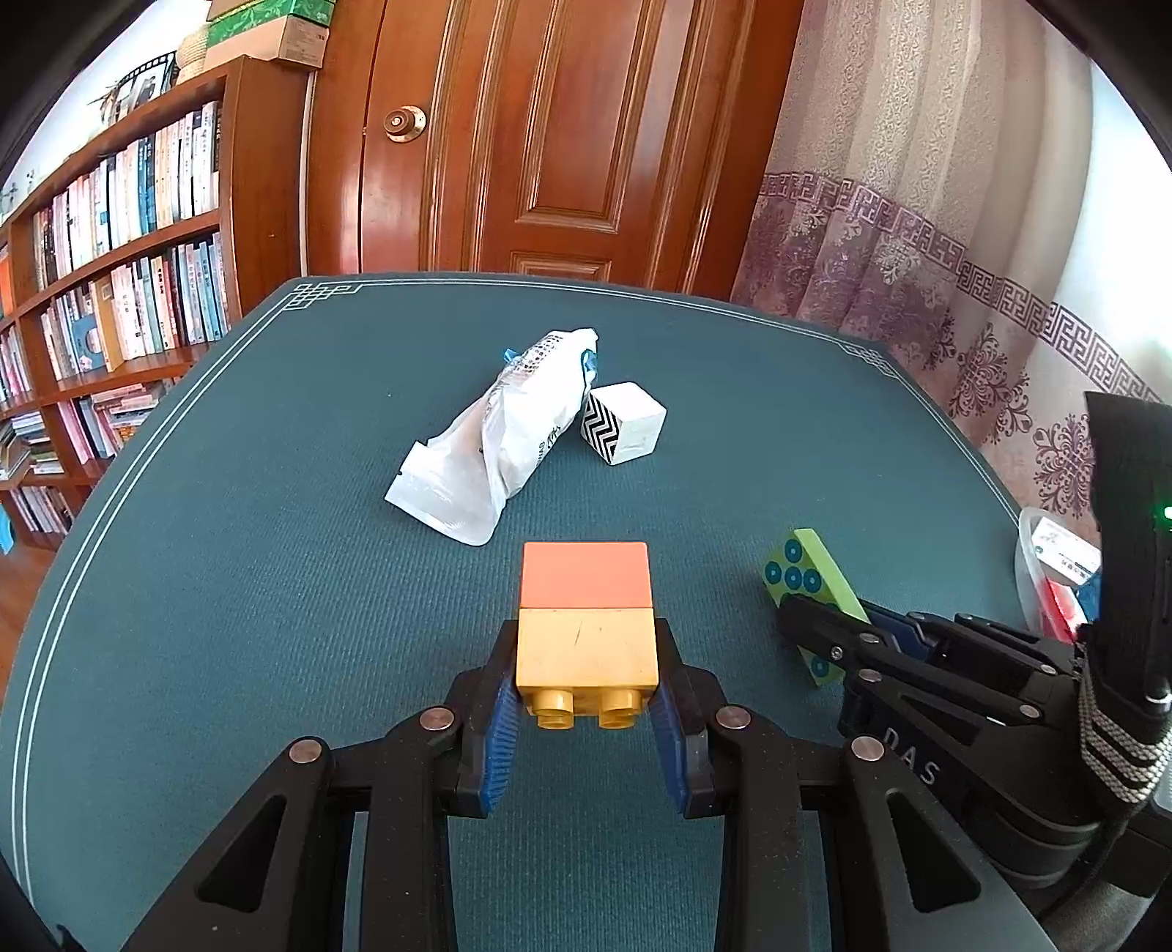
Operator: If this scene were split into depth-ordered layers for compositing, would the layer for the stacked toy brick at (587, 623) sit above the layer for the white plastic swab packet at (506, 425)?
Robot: yes
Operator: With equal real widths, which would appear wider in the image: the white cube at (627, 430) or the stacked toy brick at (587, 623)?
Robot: the stacked toy brick
